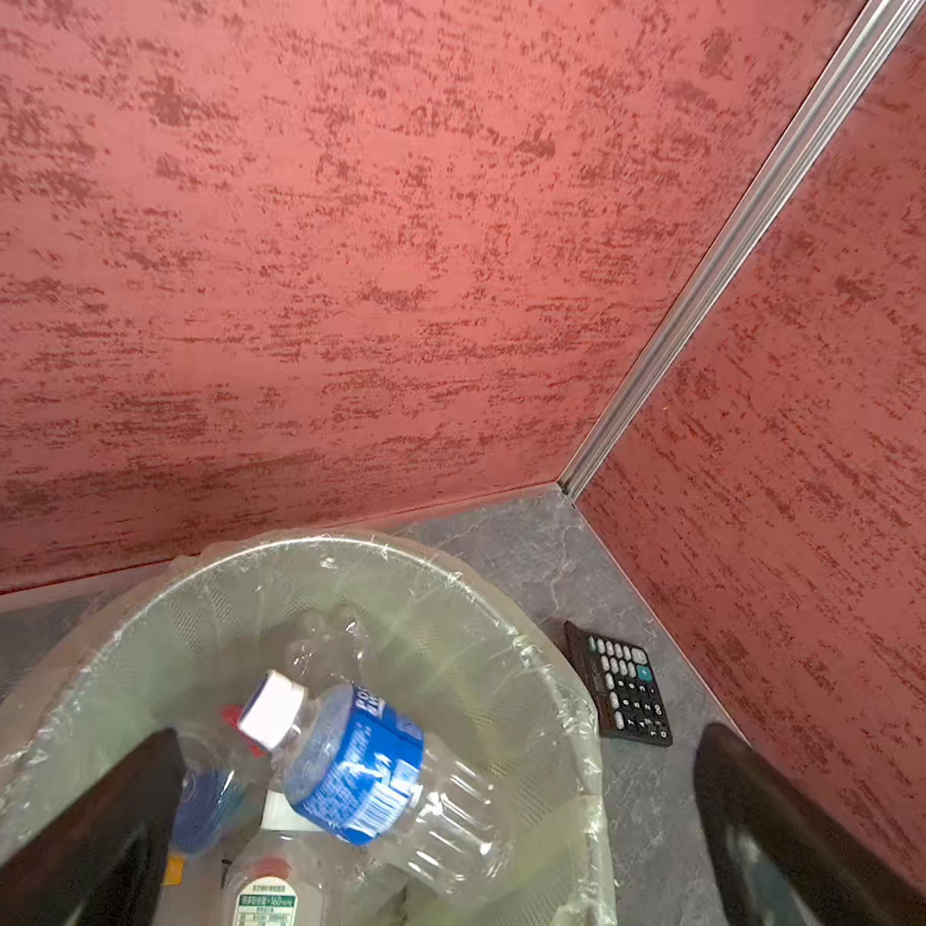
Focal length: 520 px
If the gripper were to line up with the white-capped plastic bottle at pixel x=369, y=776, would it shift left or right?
Left.
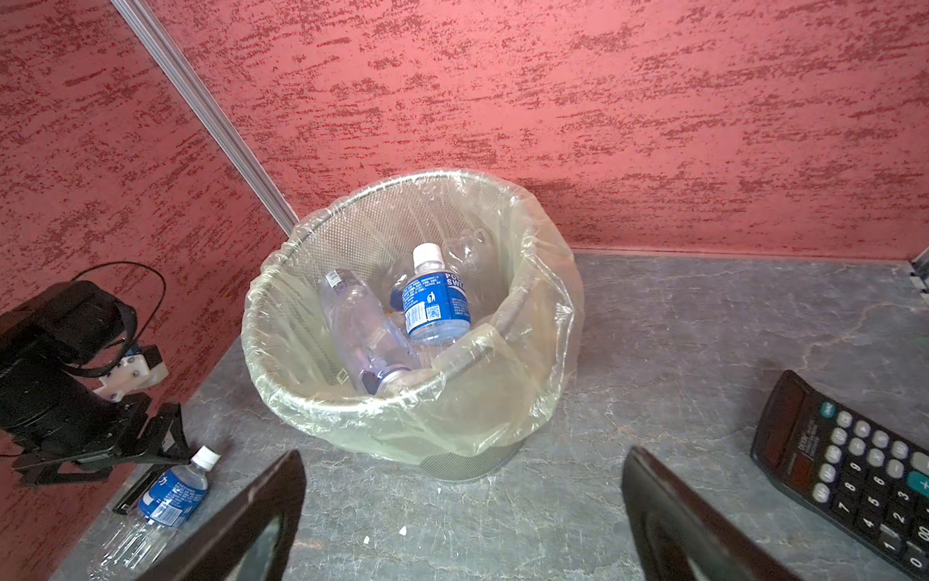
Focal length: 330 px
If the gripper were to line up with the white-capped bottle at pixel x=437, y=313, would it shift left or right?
Left.
